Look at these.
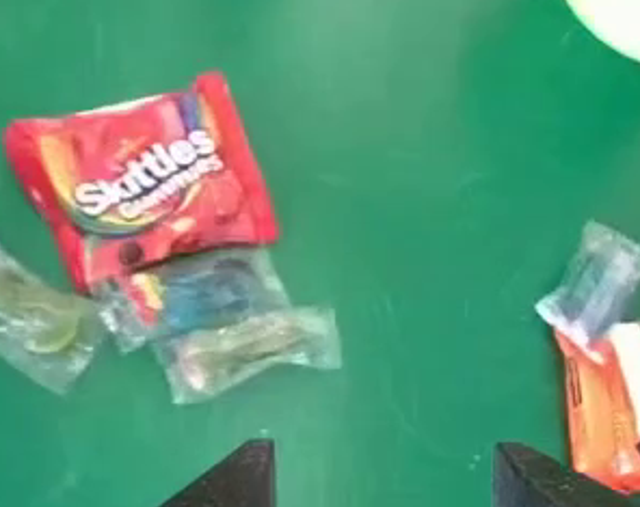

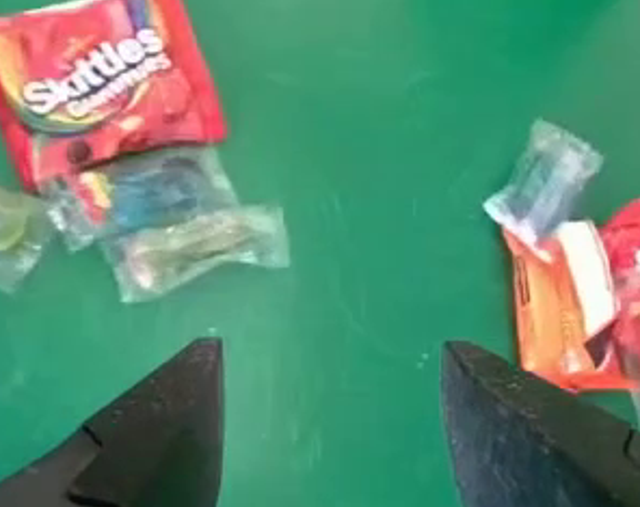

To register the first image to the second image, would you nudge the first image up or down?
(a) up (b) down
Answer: a
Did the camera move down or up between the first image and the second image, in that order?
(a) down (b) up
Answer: a
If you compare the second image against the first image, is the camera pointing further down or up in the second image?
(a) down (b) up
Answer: a
